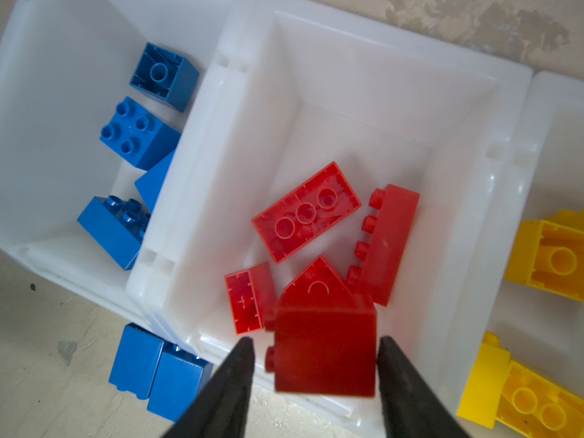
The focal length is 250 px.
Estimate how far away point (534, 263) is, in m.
0.132
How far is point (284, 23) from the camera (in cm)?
11.5
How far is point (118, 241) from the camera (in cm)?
16.3
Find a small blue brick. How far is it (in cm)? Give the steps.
Pixel: (165, 77)
Edges: (156, 99), (176, 53)
Apparent span = sqrt((176 - 156)^2 + (99 - 53)^2) = 50 px
Real span ≈ 3.4 cm
Depth = focal length * real span / apparent span = 250 * 3.4 / 50 = 17.0 cm
